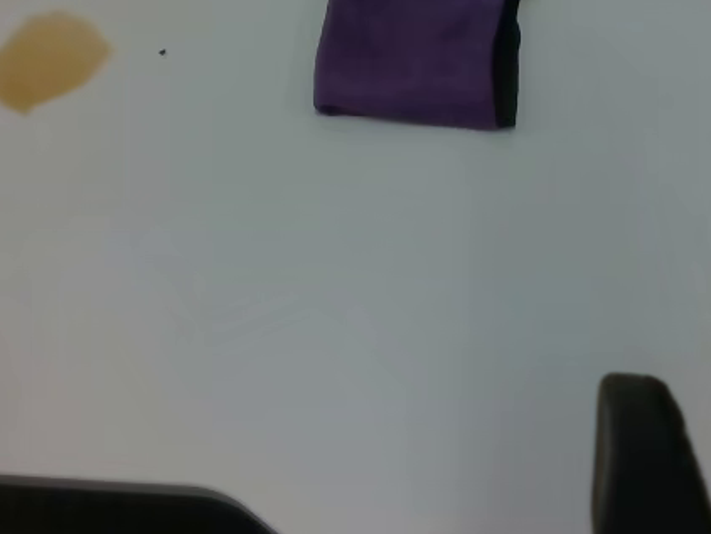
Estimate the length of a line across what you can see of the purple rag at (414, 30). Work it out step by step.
Actual size ≈ 11.4 cm
Endpoints: (323, 23), (520, 40)
Size in the image = √((520 - 323)² + (40 - 23)²) = 198 px
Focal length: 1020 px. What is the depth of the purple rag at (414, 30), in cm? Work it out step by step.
Distance from the camera = focal length · actual size / size in the image = 1020 · 11.4 / 198 = 58.7 cm
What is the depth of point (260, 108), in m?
0.576
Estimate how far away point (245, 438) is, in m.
0.478
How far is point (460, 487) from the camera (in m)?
0.466
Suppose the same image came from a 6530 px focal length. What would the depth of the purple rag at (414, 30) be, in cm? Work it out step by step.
Distance from the camera = focal length · actual size / size in the image = 6530 · 11.4 / 198 = 376.0 cm
